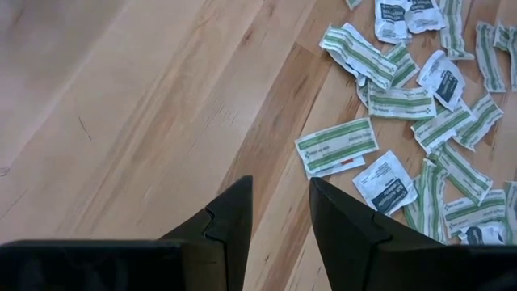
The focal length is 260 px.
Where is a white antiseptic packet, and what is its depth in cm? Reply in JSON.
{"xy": [383, 183], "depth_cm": 25.4}
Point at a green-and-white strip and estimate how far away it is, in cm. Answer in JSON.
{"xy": [342, 142], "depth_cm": 24.8}
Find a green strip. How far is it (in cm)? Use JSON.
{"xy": [350, 128], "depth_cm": 25.2}
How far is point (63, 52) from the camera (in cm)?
19.5
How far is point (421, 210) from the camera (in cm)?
26.5
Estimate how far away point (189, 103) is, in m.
0.22
